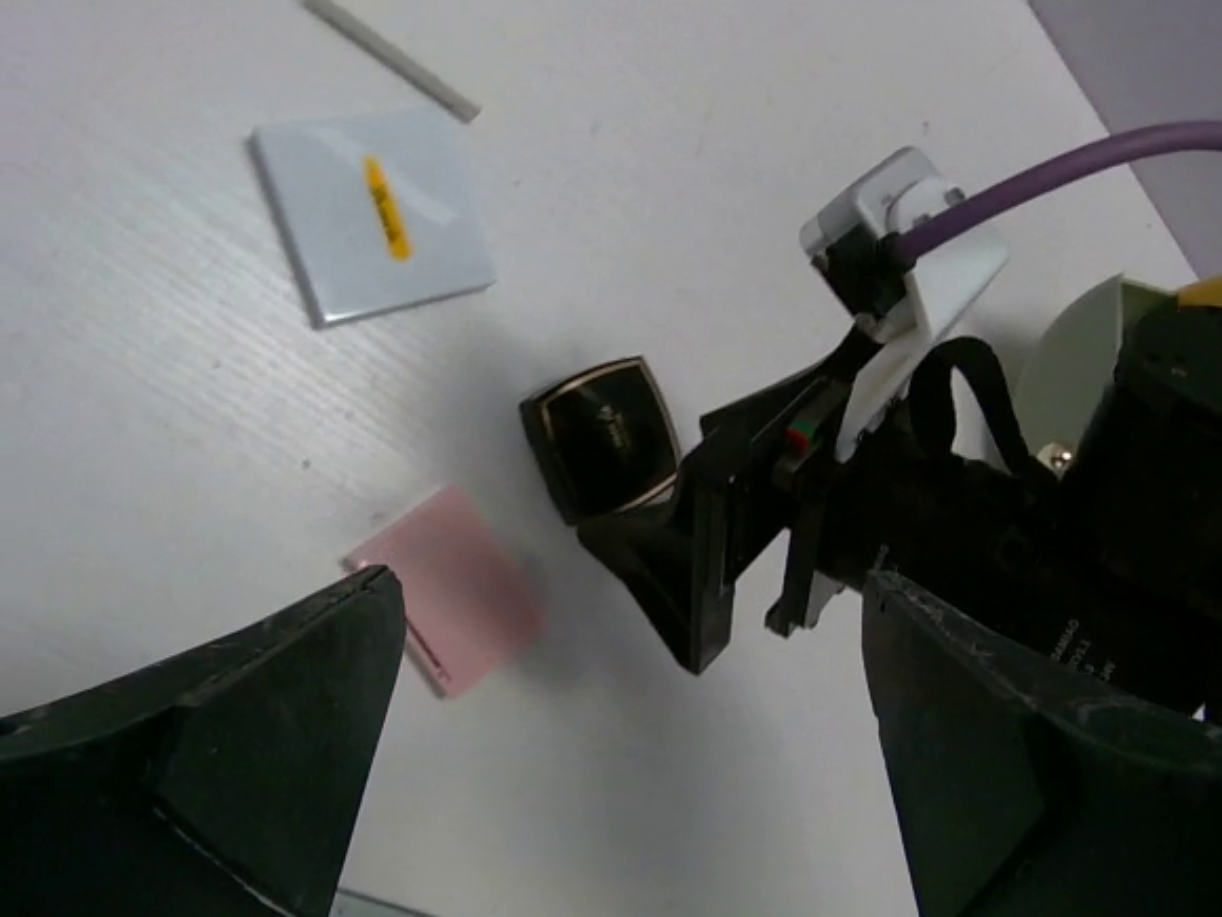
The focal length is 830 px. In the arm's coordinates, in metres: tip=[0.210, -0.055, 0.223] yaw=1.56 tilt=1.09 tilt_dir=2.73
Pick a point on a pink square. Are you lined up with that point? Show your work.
Pink square: pixel (475, 614)
Going straight down, the gripper lands at: (315, 568)
Offset right in the picture: about 0.061 m
Offset up in the picture: about -0.019 m
Picture right, in the arm's axes = (cos(yaw), sin(yaw)) = (cos(1.56), sin(1.56)) = (0.011, 1.000)
Picture up, in the arm's axes = (-sin(yaw), cos(yaw)) = (-1.000, 0.011)
Move = offset right * picture right + offset up * picture up = 0.061 * (0.011, 1.000) + (-0.019) * (-1.000, 0.011) = (0.020, 0.061) m
Goal = tip + move = (0.210, -0.055) + (0.020, 0.061) = (0.230, 0.006) m
Length of the move = sqrt(0.020^2 + 0.061^2) = 0.064 m
Lined up (within 0.02 m)? 0.064 >= 0.02, so no
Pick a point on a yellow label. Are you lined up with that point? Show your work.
Yellow label: pixel (382, 192)
Going straight down, the gripper lands at: (315, 568)
Offset right in the picture: about 0.016 m
Offset up in the picture: about 0.148 m
Picture right, in the arm's axes = (cos(yaw), sin(yaw)) = (cos(1.56), sin(1.56)) = (0.011, 1.000)
Picture up, in the arm's axes = (-sin(yaw), cos(yaw)) = (-1.000, 0.011)
Move = offset right * picture right + offset up * picture up = 0.016 * (0.011, 1.000) + 0.148 * (-1.000, 0.011) = (-0.148, 0.018) m
Goal = tip + move = (0.210, -0.055) + (-0.148, 0.018) = (0.062, -0.037) m
Length of the move = sqrt((-0.148)^2 + 0.018^2) = 0.149 m
Lined up (within 0.02 m)? 0.149 >= 0.02, so no
